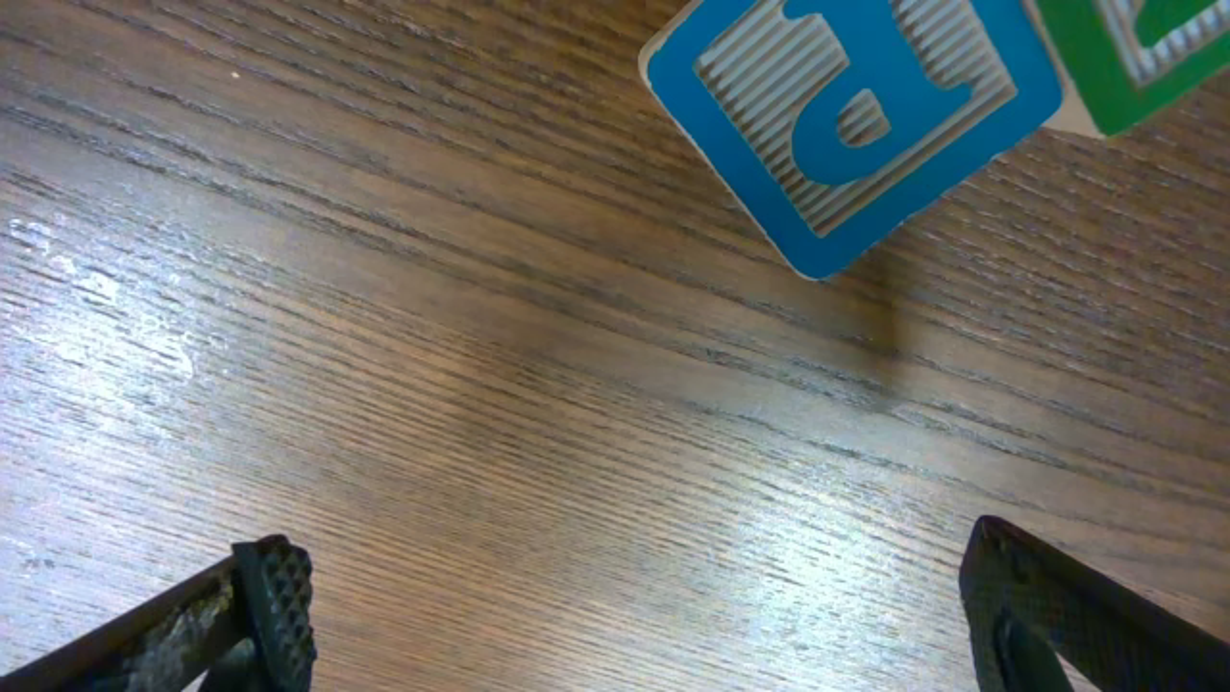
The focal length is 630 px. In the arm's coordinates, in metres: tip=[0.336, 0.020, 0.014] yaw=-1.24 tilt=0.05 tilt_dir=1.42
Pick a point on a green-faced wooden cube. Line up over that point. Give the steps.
Green-faced wooden cube: pixel (1154, 47)
Spot straight below the gripper: (617, 473)
Gap right in the image ≈ 0.049 m
Gap up in the image ≈ 0.073 m
Image right, in the arm's axes = (cos(yaw), sin(yaw)) = (cos(-1.24), sin(-1.24)) = (0.325, -0.946)
Image up, in the arm's axes = (-sin(yaw), cos(yaw)) = (0.946, 0.325)
Move = gap right × image right + gap up × image up = 0.049 × (0.325, -0.946) + 0.073 × (0.946, 0.325) = (0.085, -0.023) m
Goal = tip + move = (0.336, 0.020) + (0.085, -0.023) = (0.421, -0.003) m
Distance to move = √(0.085² + (-0.023)²) = 0.088 m
Already lined up (within 0.02 m)? 0.088 ≥ 0.02, so no
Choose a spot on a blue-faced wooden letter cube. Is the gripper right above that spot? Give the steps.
Blue-faced wooden letter cube: pixel (858, 116)
Spot straight below the gripper: (617, 473)
Gap right in the image ≈ 0.024 m
Gap up in the image ≈ 0.067 m
Image right, in the arm's axes = (cos(yaw), sin(yaw)) = (cos(-1.24), sin(-1.24)) = (0.325, -0.946)
Image up, in the arm's axes = (-sin(yaw), cos(yaw)) = (0.946, 0.325)
Move = gap right × image right + gap up × image up = 0.024 × (0.325, -0.946) + 0.067 × (0.946, 0.325) = (0.071, -0.001) m
Goal = tip + move = (0.336, 0.020) + (0.071, -0.001) = (0.407, 0.019) m
Distance to move = √(0.071² + (-0.001)²) = 0.071 m
Lined up (within 0.02 m)? 0.071 ≥ 0.02, so no
